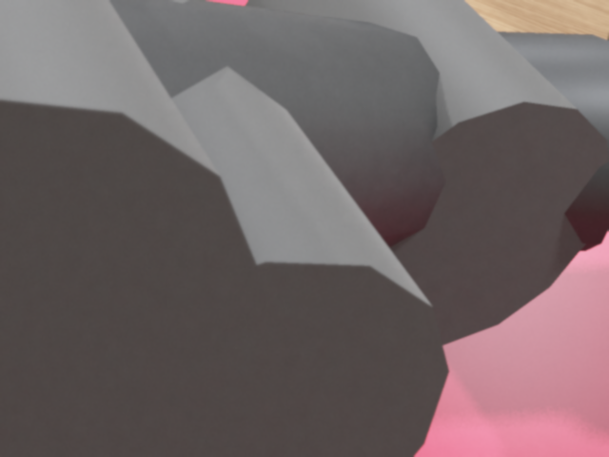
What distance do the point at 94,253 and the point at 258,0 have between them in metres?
0.26

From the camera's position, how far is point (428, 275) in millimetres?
411

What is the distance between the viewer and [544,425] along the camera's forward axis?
503 millimetres

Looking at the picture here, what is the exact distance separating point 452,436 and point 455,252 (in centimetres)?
11.9

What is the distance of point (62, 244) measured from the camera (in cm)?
19.6

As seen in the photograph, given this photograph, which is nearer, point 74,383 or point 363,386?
point 74,383

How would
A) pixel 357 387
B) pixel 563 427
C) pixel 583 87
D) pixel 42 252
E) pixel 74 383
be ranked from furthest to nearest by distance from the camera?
pixel 563 427 > pixel 583 87 > pixel 357 387 > pixel 74 383 > pixel 42 252

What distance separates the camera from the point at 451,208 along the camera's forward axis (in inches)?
15.51

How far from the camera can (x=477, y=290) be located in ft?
1.40

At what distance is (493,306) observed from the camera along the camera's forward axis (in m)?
0.44

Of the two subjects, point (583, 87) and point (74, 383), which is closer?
point (74, 383)

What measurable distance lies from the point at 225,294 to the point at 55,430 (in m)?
0.04

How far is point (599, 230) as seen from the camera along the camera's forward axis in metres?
0.43

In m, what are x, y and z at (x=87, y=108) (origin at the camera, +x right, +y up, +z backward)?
(-0.032, 0.018, -0.182)

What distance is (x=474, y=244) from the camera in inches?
16.16

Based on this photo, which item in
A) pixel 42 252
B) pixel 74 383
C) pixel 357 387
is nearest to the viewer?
pixel 42 252

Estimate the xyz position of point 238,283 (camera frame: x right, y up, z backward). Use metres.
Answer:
(-0.012, -0.010, -0.219)

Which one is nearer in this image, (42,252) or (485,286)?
(42,252)

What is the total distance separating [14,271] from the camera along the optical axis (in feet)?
0.64

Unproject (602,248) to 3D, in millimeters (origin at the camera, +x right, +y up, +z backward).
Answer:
(141, -9, -579)

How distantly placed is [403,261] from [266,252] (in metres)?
0.18

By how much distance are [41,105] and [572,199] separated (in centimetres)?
27.3
